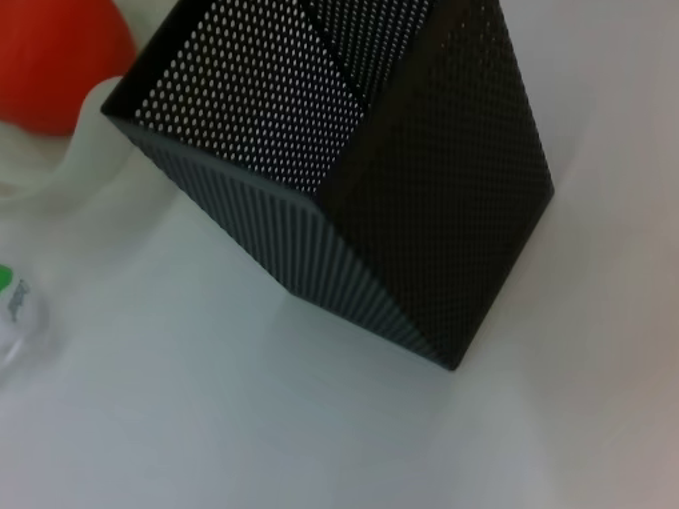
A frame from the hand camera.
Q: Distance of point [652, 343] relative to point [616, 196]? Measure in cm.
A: Around 5.1 cm
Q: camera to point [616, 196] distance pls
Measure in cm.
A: Around 25.9 cm
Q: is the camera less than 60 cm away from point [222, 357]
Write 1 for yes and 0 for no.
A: 1
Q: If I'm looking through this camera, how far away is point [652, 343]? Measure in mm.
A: Around 234 mm
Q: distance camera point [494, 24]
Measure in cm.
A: Around 19.3 cm
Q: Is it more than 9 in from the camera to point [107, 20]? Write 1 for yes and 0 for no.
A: 1
